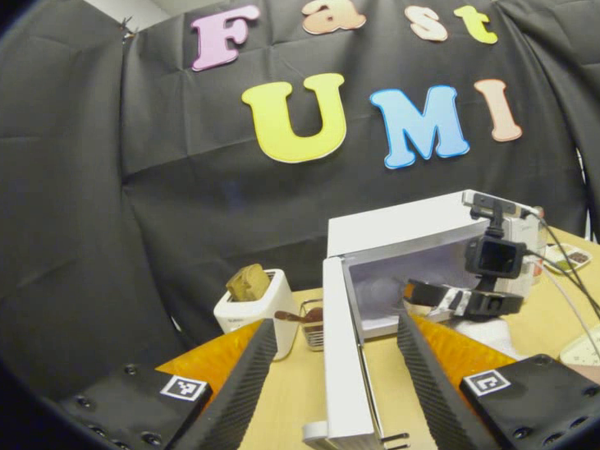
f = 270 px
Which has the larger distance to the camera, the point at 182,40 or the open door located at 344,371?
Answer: the point at 182,40
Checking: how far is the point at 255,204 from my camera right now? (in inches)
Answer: 33.0 in
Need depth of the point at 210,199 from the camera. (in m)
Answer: 0.826 m
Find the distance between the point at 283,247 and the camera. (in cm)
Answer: 86.5 cm
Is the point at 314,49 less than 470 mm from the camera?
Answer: no
